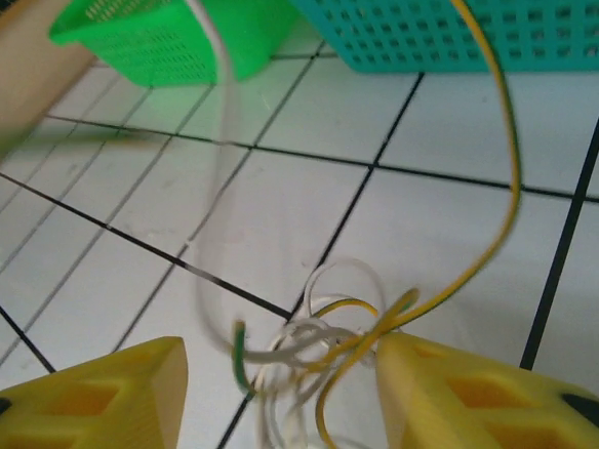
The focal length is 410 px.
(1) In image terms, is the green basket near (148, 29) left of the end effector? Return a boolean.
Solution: true
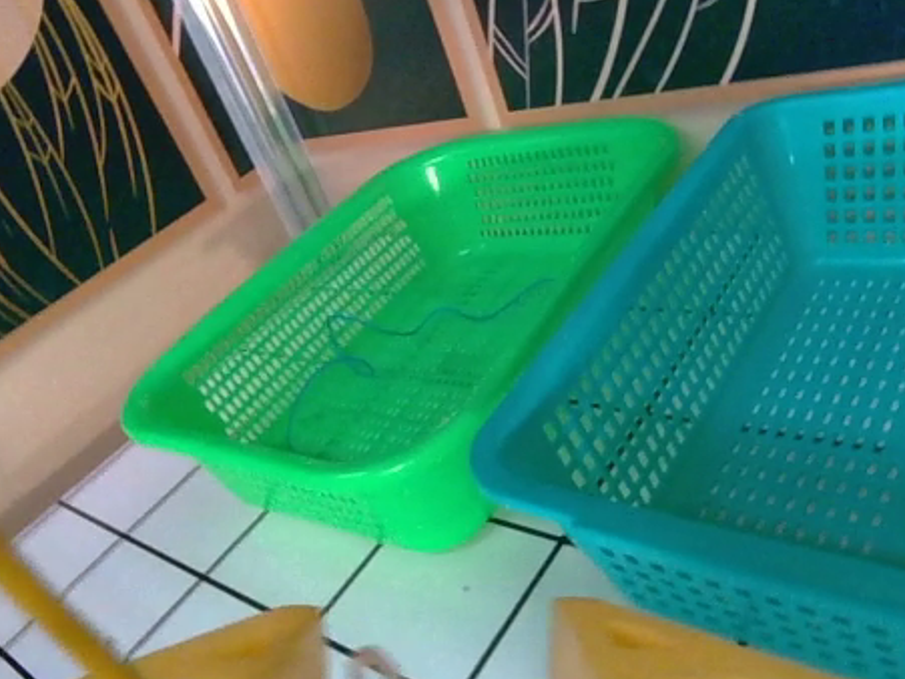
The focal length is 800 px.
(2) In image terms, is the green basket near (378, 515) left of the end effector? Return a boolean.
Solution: true
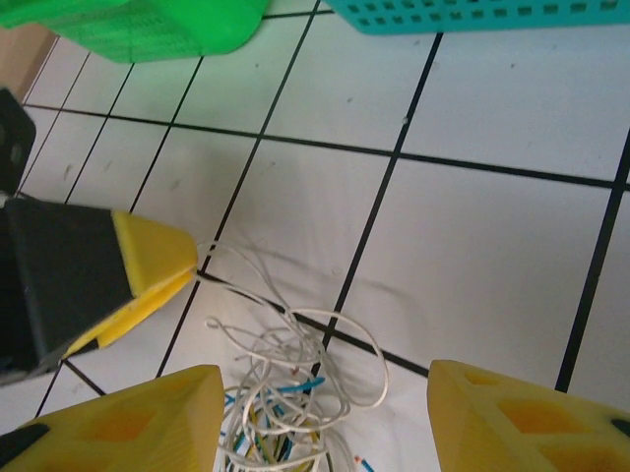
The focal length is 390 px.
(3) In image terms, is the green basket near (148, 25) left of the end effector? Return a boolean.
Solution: true
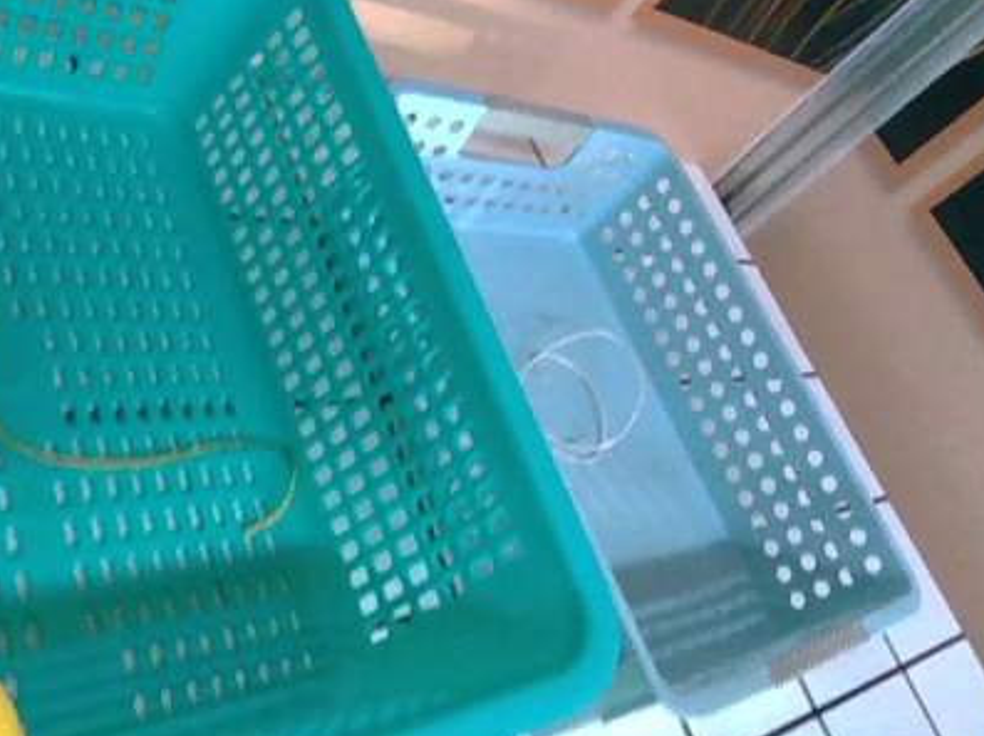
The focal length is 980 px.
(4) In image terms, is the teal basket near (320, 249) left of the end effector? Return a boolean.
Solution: true
